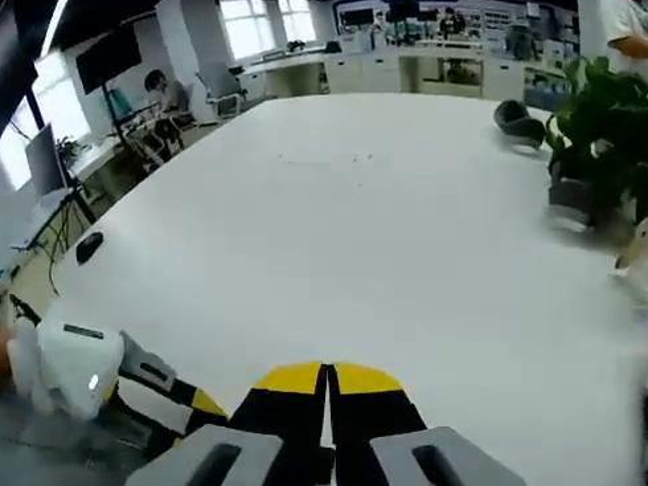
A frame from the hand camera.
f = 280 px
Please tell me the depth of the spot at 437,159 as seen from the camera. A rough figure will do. ~52 cm
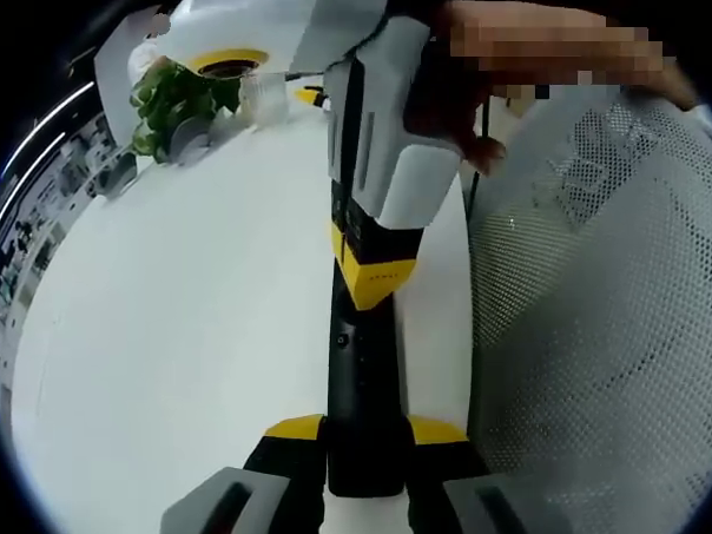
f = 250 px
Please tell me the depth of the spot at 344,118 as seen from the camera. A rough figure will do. ~9 cm
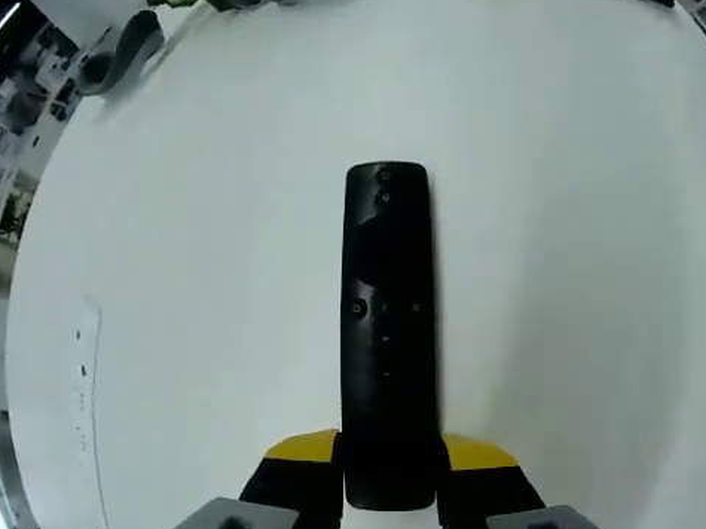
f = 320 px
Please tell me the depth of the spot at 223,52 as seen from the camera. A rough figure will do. ~25 cm
